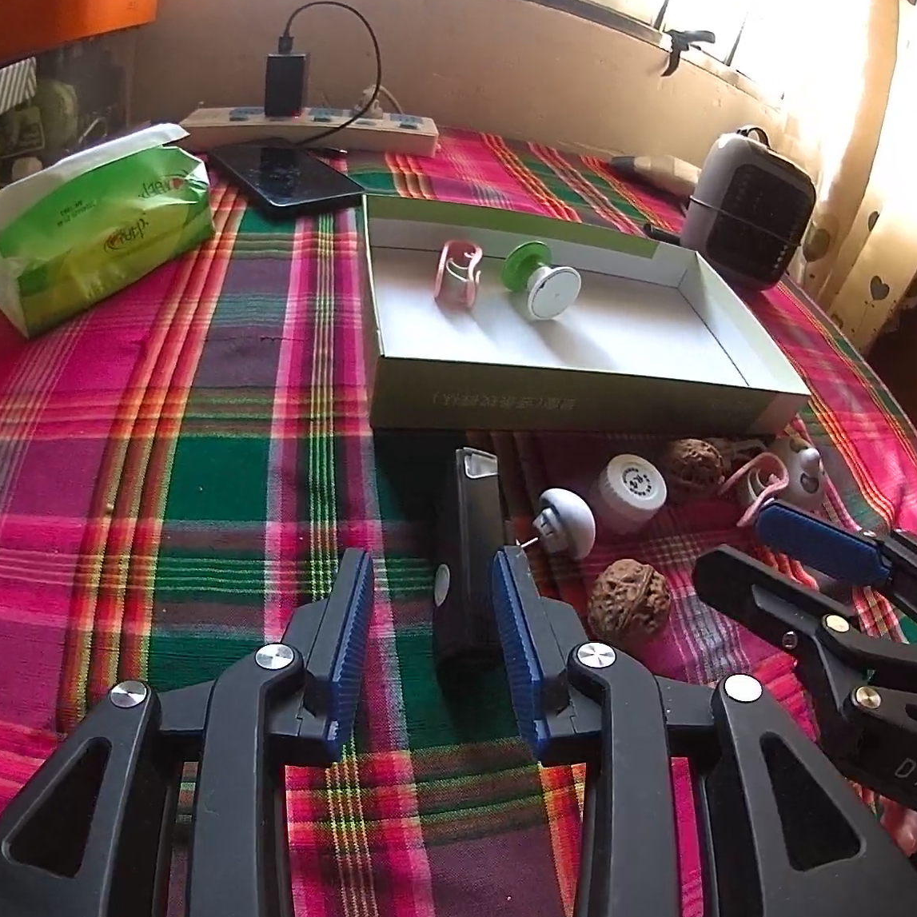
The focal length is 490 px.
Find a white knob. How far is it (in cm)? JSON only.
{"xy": [564, 520], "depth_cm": 15.3}
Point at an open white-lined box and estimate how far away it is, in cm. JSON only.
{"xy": [576, 406], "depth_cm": 19.3}
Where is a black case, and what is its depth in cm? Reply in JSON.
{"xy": [469, 532], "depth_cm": 13.9}
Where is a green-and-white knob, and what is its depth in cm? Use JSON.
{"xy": [539, 285], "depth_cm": 23.7}
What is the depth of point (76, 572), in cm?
12.8
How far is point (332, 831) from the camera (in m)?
0.098
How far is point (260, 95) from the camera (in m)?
0.465
